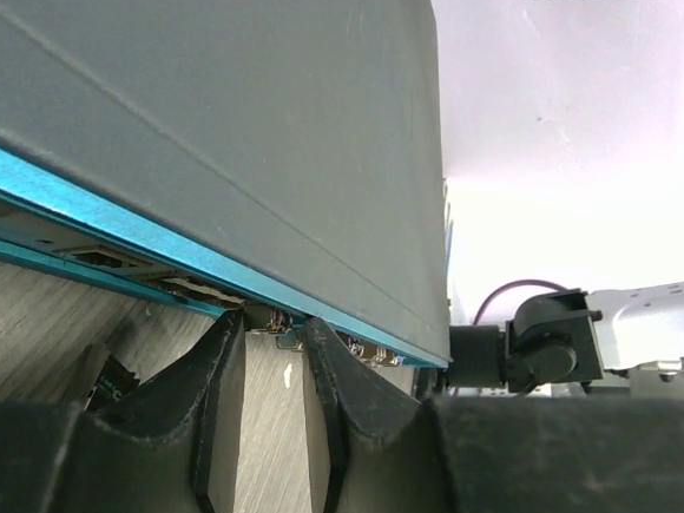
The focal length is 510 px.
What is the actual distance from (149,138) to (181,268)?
24 mm

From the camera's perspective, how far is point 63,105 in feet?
0.214

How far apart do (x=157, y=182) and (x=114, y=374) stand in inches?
2.27

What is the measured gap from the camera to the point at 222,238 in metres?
0.102

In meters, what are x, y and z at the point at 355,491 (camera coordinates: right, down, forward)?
(0.001, 0.025, 0.054)

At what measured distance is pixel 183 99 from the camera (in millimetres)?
93

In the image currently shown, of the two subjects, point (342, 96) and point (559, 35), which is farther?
point (559, 35)

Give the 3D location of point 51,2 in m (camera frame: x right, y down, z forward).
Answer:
(-0.039, -0.034, 0.064)

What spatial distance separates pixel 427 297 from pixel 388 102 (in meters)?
0.119

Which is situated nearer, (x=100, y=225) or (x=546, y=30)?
(x=100, y=225)

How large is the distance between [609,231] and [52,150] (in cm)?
82.1

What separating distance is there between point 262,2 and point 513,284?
787 mm

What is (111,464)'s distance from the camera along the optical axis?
0.125ft

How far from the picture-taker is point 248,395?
0.620ft

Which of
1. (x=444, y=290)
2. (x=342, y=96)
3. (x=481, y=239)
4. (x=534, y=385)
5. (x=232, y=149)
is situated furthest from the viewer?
(x=481, y=239)

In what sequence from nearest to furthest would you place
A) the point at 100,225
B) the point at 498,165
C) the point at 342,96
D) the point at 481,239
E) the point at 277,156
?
the point at 100,225
the point at 277,156
the point at 342,96
the point at 498,165
the point at 481,239

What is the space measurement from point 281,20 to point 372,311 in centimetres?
10.8

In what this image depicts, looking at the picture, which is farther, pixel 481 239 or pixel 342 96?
pixel 481 239

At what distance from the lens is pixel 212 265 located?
9.9 centimetres

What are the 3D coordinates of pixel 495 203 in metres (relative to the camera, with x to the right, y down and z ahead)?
(0.222, -0.078, 0.779)

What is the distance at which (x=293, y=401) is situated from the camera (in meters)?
0.226

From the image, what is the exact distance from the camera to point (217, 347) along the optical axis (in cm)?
10.7

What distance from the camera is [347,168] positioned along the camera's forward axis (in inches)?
7.40
